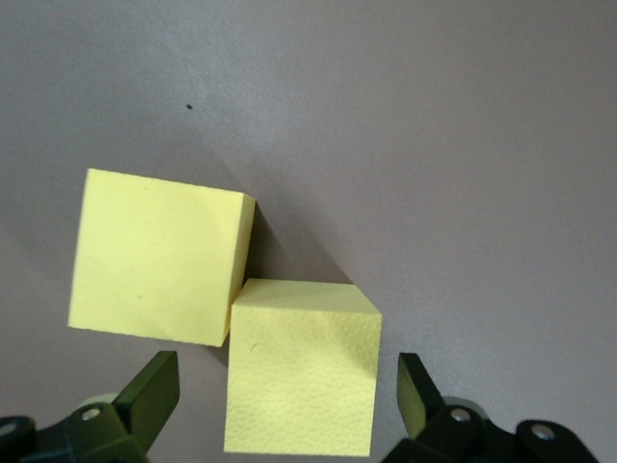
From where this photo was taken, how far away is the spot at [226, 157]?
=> Around 20.4 centimetres
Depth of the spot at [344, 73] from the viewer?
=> Around 20.6 centimetres
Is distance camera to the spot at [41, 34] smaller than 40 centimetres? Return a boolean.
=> True
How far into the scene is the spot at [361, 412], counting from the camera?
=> Around 15.3 centimetres
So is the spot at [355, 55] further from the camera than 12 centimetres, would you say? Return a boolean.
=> True
